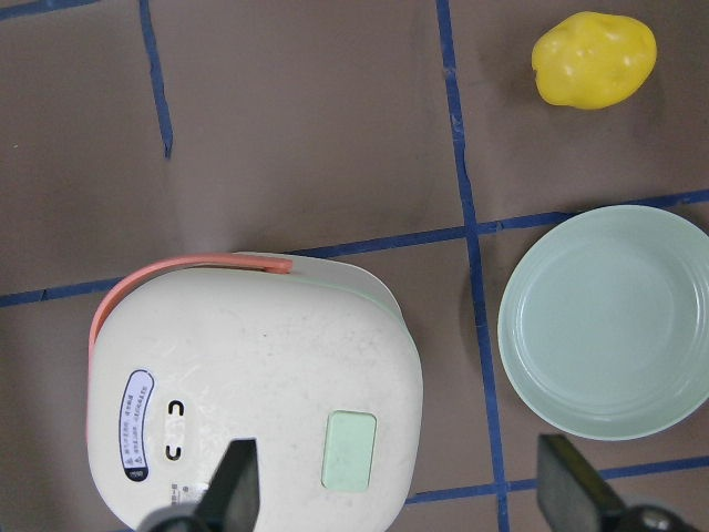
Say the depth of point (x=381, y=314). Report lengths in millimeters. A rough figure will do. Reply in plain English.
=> It's 285 millimeters away.
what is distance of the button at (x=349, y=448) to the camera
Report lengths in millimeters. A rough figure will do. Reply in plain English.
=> Approximately 276 millimeters.
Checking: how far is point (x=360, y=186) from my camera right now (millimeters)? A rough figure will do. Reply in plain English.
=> Close to 440 millimeters.
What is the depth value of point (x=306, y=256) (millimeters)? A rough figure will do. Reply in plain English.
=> Looks like 450 millimeters.
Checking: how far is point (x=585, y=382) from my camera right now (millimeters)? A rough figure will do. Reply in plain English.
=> Close to 450 millimeters.
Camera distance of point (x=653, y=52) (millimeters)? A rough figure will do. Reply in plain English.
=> Point (x=653, y=52) sits about 381 millimeters away.
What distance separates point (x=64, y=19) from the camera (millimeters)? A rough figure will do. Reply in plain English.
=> Around 428 millimeters.
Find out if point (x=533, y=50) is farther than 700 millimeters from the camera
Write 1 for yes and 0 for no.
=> 0
